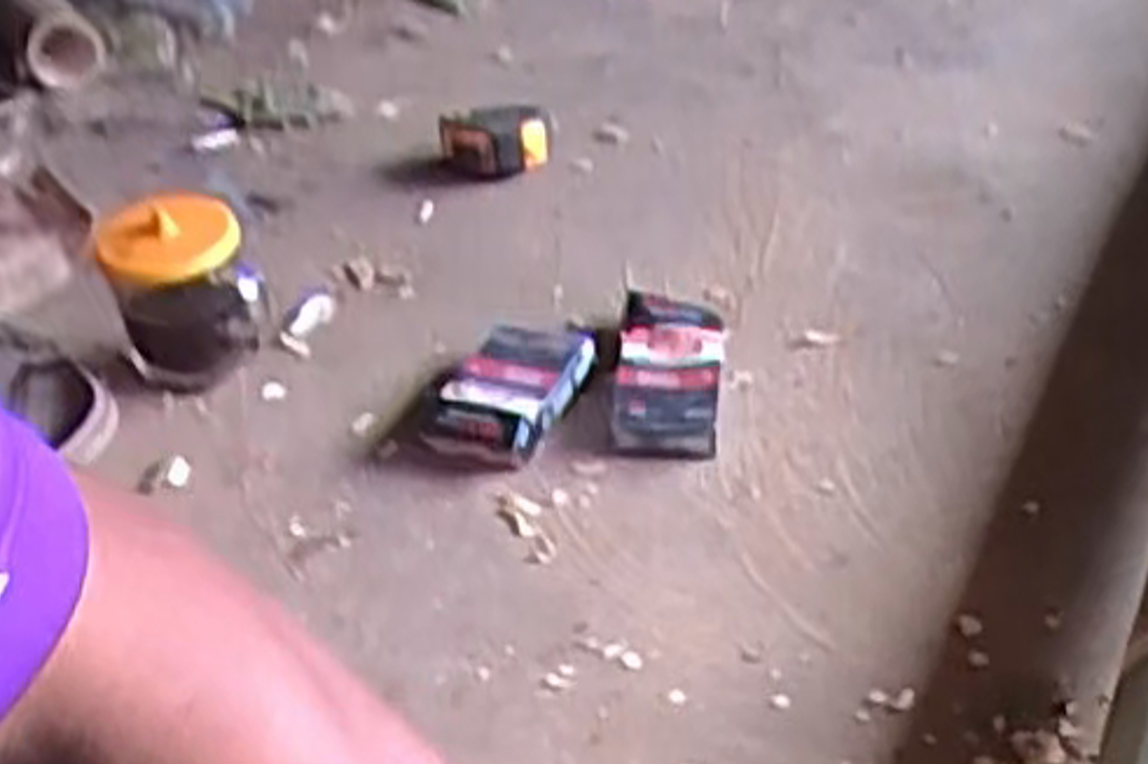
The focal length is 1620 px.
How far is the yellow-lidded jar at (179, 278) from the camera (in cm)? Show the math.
Edges: (149, 195), (213, 386)
True size ≈ 11.3 cm
Apparent size = √((213 - 149)² + (386 - 195)²) = 201 px
Depth = focal length × true size / apparent size = 1620 × 11.3 / 201 = 91.1 cm
